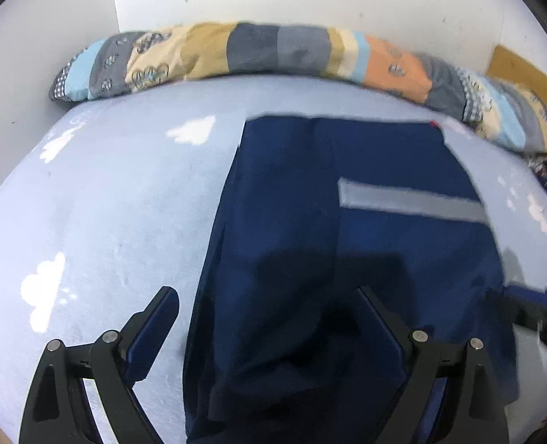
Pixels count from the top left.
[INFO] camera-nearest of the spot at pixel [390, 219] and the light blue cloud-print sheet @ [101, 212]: The spot at pixel [390, 219]
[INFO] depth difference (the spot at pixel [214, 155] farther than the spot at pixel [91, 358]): 21.1 centimetres
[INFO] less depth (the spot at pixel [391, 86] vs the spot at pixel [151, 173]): The spot at pixel [151, 173]
